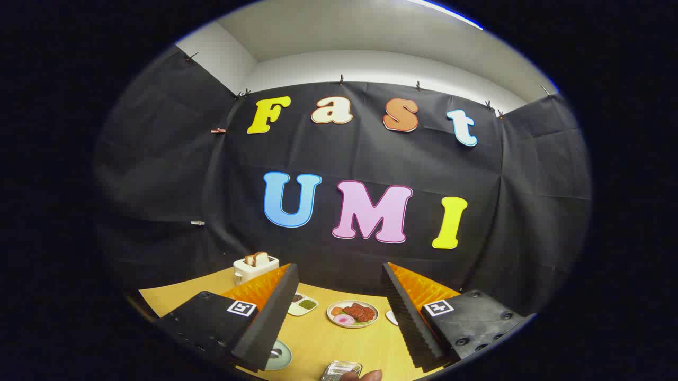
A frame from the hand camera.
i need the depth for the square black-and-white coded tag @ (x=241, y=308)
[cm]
That's 5.4 cm.

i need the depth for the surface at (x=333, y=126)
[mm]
812 mm.

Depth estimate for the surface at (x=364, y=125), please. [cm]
It's about 78.1 cm away.

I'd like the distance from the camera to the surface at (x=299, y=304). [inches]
It's about 22.4 in away.

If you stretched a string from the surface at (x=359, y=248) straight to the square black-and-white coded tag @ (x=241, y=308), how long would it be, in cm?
approx 76.6 cm

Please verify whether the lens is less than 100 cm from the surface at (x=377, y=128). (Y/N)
Y.

